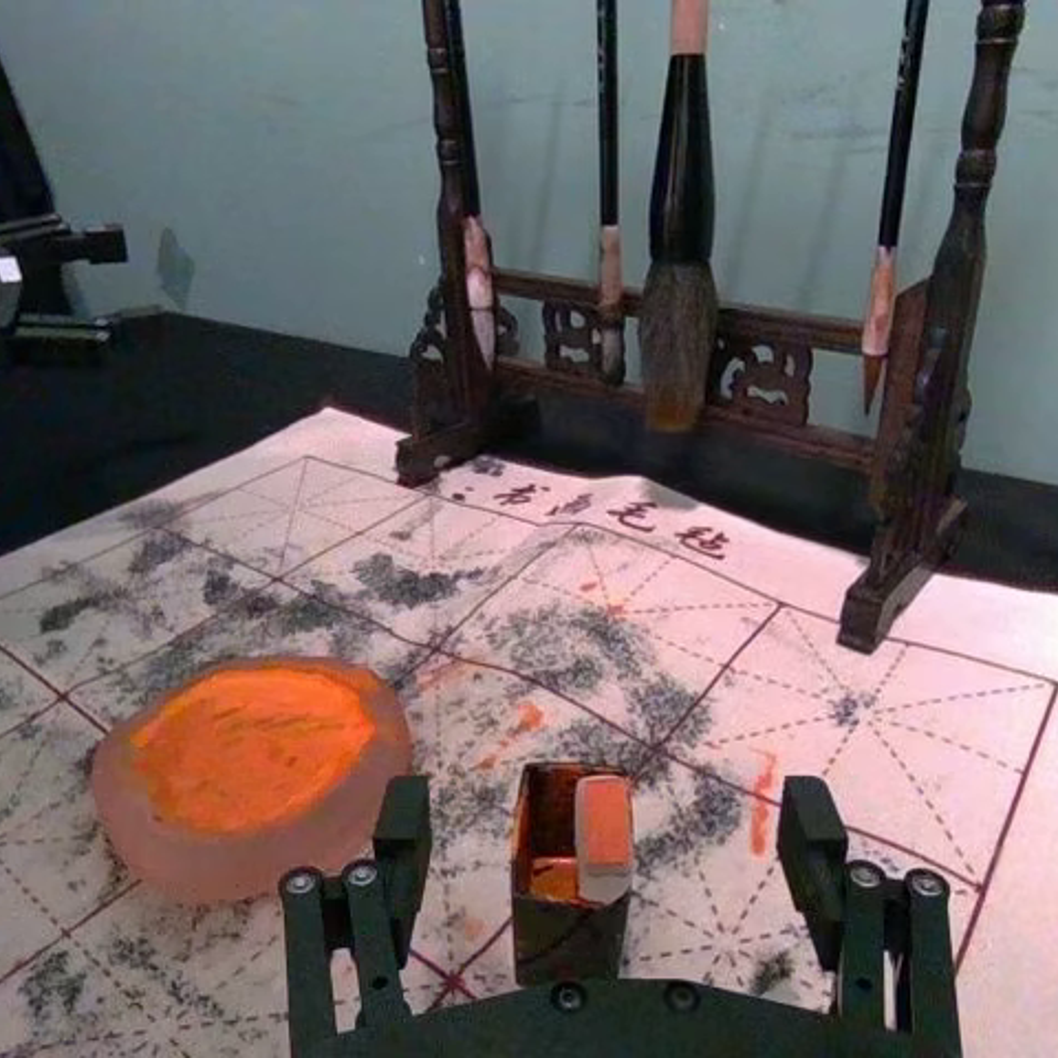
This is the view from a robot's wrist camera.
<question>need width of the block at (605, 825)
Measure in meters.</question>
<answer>0.012 m</answer>
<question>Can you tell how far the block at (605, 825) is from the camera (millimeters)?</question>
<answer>180 mm</answer>
